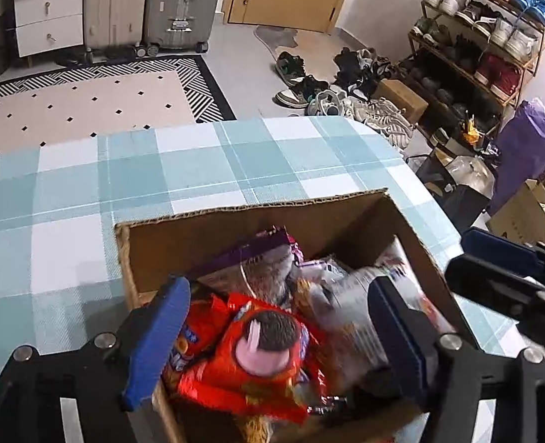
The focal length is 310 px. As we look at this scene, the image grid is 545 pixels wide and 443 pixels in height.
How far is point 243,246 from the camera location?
0.644 ft

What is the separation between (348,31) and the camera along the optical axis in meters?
2.06

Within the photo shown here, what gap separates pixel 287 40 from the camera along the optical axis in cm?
178.1

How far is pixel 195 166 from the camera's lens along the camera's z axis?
33.5 centimetres

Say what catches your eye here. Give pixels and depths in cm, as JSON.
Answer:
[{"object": "box", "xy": [266, 215], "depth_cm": 19.3}, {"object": "red pack", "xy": [259, 359], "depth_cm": 14.3}]

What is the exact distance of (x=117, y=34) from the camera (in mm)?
1106

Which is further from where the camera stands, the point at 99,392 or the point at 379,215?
the point at 379,215

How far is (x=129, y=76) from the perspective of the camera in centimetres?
113.3

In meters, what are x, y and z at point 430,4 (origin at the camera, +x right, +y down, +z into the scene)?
(0.794, -1.072, 1.109)

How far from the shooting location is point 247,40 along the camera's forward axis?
163.4 centimetres

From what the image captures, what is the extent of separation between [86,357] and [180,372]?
92 millimetres

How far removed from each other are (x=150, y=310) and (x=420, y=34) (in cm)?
172.4

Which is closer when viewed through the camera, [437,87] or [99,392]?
[99,392]

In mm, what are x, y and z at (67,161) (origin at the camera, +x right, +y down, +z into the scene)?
(-235, -64, 290)

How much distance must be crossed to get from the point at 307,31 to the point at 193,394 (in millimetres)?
2438

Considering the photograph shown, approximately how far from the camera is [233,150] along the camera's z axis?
36.5cm

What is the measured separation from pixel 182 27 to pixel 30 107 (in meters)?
0.80
